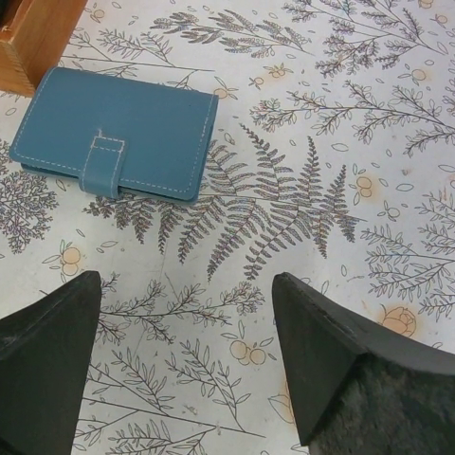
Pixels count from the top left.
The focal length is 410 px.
A gripper closing on the card holder at (115, 133) needs an opening of about 104 millimetres.
